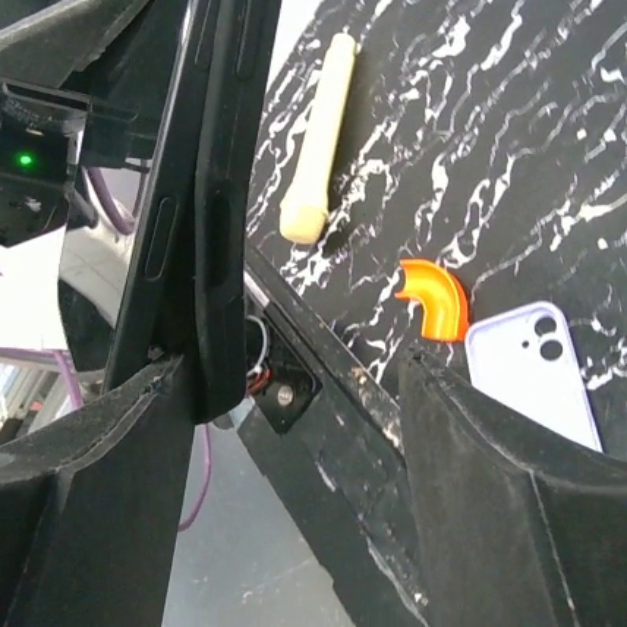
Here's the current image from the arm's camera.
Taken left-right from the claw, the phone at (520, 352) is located 158 mm right.
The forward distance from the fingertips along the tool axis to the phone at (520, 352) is 150 mm.
